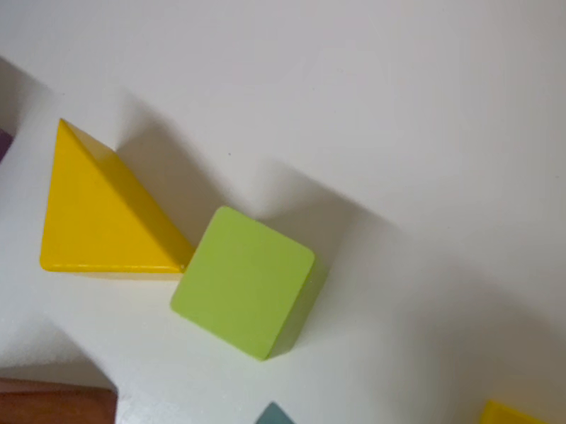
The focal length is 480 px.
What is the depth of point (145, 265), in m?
0.13
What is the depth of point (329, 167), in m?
0.16
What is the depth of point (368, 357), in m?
0.15
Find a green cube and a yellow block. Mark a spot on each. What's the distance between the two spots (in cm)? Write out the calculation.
Green cube: pixel (249, 285), depth ≈ 12.5 cm
Yellow block: pixel (108, 229), depth ≈ 13.2 cm
Offset in the image plane ≈ 4.3 cm
Depth offset = 13.2 - 12.5 = 0.7 cm
Total distance = √(offset in the image plane² + depth offset²) = √(4.3² + 0.7²) = 4.4 cm
